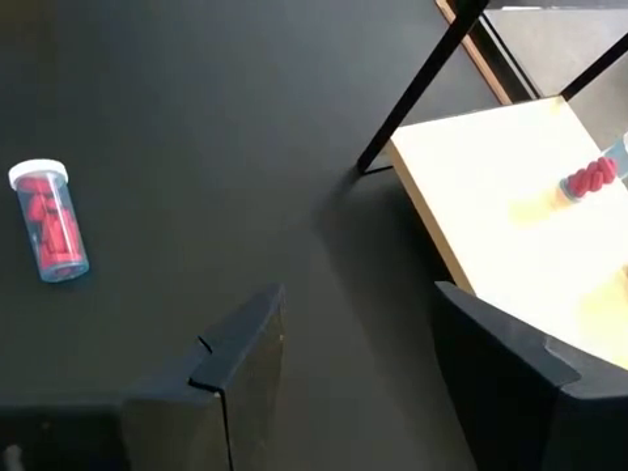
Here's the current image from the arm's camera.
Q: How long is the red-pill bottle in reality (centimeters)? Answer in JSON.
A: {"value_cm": 6.6}
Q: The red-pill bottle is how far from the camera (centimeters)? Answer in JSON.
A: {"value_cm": 22.0}
